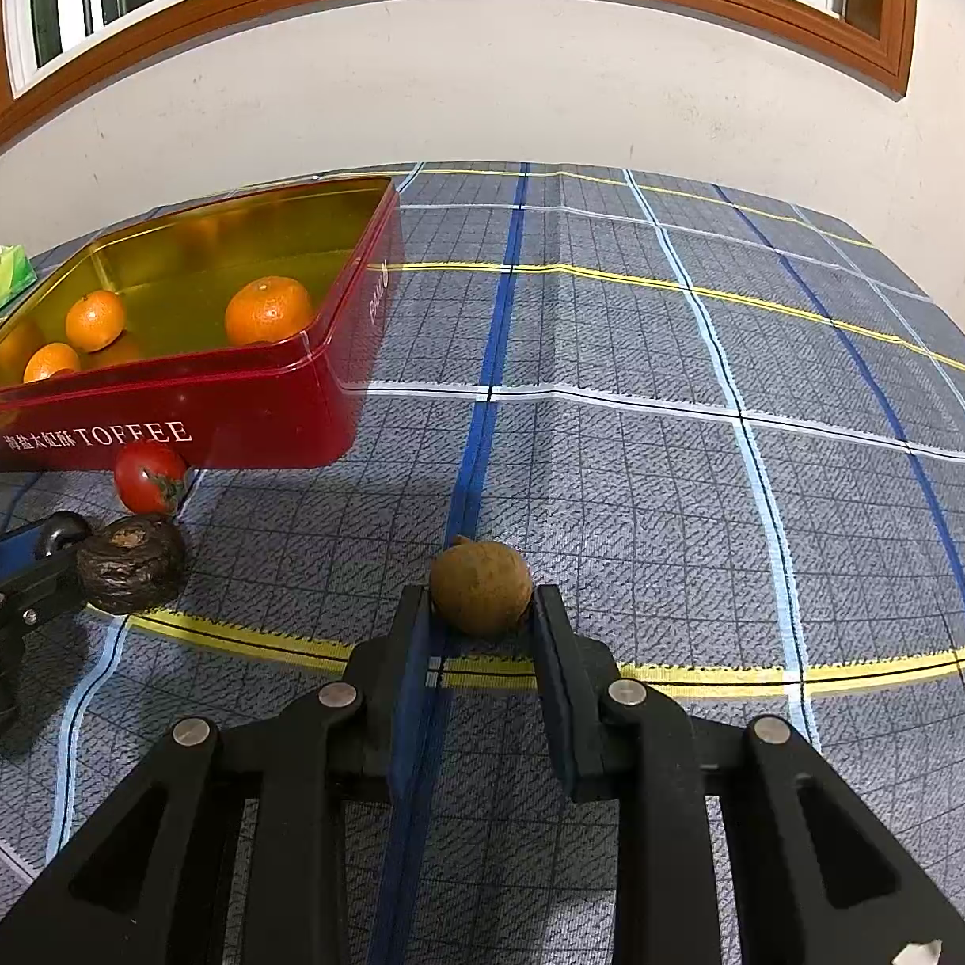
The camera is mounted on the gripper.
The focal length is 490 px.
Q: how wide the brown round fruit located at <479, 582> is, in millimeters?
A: 25 mm.
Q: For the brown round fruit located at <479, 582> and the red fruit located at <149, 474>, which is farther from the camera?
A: The red fruit.
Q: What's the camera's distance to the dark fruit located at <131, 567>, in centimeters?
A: 11.0 cm.
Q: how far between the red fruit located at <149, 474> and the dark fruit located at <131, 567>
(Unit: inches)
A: 1.6 in.
